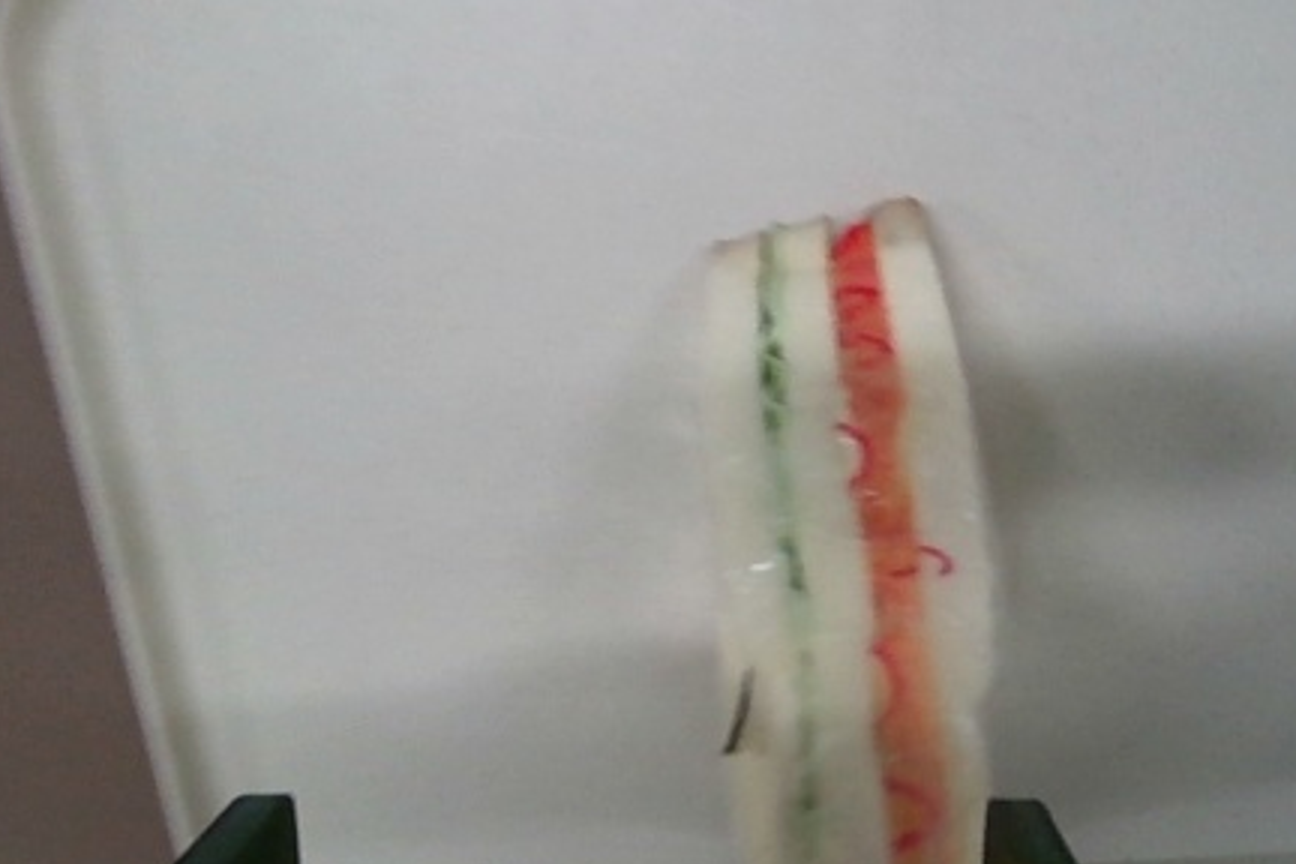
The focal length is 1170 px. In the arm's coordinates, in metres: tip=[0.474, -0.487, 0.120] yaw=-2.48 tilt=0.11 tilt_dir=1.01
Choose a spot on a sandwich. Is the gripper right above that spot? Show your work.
Sandwich: at (844, 637)
Where the gripper would land: (734, 563)
Offset right in the image ≈ 0.026 m
Offset up in the image ≈ 0.013 m, after correcting for the viewing angle (in raw pixels, the point is below the landing spot)
Image right, in the arm's axes = (cos(yaw), sin(yaw)) = (cos(-2.48), sin(-2.48)) = (-0.789, -0.614)
Image up, in the arm's axes = (-sin(yaw), cos(yaw)) = (0.614, -0.789)
Move = offset right × image right + offset up × image up = 0.026 × (-0.789, -0.614) + 0.013 × (0.614, -0.789) = (-0.013, -0.026) m
Goal = tip + move = (0.474, -0.487) + (-0.013, -0.026) = (0.461, -0.513) m
Length of the move = √((-0.013)² + (-0.026)²) = 0.029 m
Lined up (within 0.02 m)? 0.029 ≥ 0.02, so no
